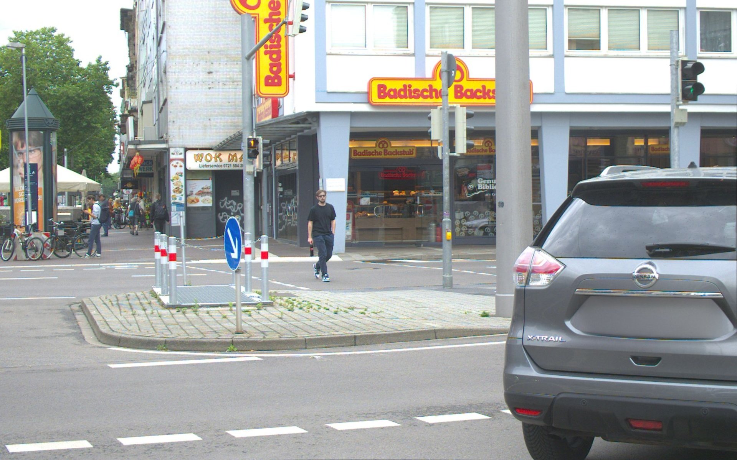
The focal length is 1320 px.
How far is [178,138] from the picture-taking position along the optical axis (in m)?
48.2

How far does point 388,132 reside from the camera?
1539 inches

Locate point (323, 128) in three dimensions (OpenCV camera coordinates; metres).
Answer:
(-1.21, -2.68, 36.78)

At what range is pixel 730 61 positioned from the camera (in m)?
36.6

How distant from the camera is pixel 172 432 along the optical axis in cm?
870

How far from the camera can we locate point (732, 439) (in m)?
5.85

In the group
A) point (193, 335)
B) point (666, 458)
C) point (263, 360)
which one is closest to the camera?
point (666, 458)

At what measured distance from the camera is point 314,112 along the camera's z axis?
114 feet

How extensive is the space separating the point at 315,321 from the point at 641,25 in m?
22.9

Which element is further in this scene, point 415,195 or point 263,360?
point 415,195

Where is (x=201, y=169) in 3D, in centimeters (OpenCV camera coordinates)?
(-611, -207, 4876)

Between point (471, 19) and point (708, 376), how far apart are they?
30.2 m

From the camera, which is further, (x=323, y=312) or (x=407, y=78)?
(x=407, y=78)

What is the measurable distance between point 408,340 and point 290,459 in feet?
21.7

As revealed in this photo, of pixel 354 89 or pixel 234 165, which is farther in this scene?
pixel 234 165

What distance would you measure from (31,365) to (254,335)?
105 inches

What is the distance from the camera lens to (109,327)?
52.1 feet

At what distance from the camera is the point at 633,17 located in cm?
3631

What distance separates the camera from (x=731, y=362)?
591 cm

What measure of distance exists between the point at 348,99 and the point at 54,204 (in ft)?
42.1

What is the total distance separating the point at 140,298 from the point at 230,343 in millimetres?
6969

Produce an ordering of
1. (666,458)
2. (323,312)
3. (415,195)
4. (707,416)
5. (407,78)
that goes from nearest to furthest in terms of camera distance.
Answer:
(707,416) < (666,458) < (323,312) < (407,78) < (415,195)

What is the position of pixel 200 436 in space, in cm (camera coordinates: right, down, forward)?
(-107, 137, 856)
